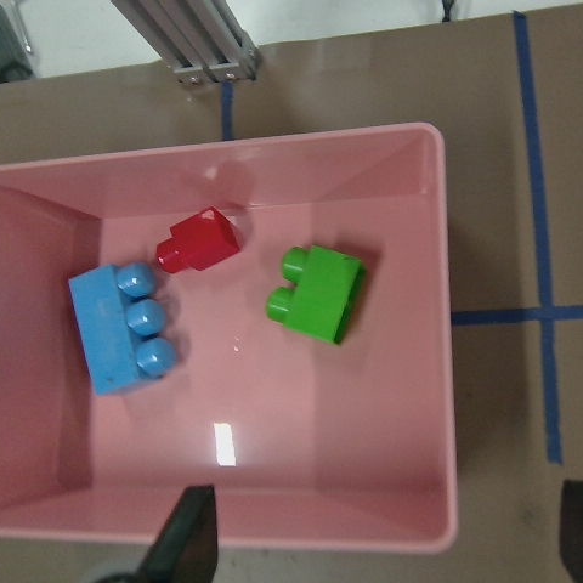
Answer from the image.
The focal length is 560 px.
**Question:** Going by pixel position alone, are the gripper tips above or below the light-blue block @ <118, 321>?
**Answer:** below

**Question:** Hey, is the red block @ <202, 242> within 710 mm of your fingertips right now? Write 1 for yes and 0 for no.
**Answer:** 1

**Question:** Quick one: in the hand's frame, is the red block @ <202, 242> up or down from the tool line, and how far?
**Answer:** up: 65 mm

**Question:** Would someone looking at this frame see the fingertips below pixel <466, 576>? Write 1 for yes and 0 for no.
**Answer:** 0

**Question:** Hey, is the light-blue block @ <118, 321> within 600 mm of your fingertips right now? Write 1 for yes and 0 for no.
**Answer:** 1

